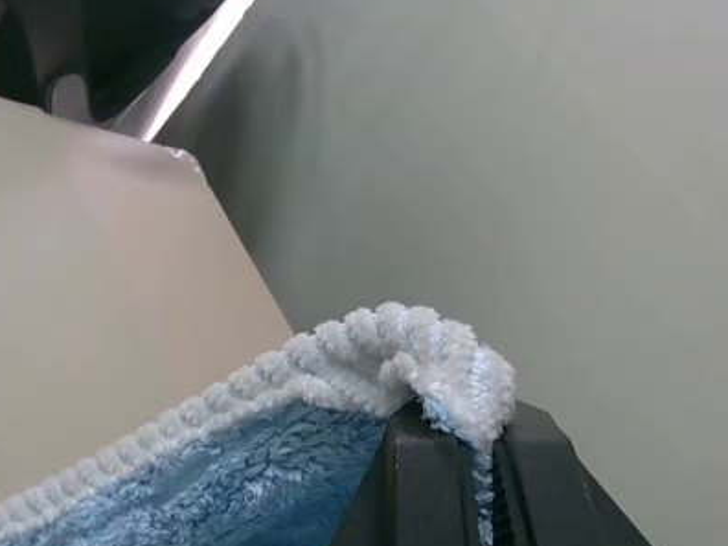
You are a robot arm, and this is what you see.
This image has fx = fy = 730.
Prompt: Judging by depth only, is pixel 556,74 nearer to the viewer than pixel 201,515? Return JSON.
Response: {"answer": false}

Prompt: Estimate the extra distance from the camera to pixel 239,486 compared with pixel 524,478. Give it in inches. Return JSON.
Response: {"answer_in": 1.0}

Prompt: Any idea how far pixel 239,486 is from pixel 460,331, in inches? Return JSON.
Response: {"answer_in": 1.5}

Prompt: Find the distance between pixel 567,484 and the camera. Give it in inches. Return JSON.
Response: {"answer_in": 2.9}

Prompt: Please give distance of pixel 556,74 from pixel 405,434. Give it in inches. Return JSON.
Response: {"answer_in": 31.4}

